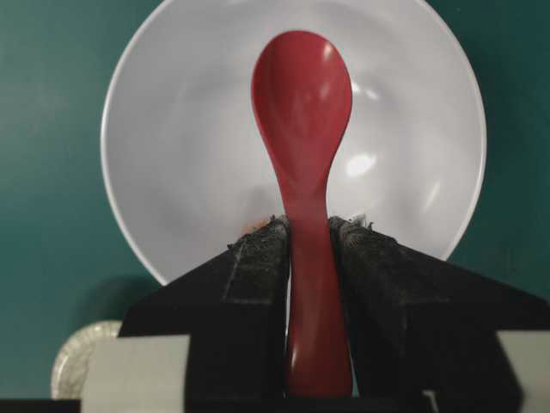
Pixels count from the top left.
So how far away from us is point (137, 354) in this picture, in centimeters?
7.6 centimeters
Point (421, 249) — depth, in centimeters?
23.9 centimeters
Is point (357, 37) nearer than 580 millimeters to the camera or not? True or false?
true
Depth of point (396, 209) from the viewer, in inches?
10.5 inches
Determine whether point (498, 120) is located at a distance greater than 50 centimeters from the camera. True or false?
false
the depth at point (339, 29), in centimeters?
26.3 centimeters
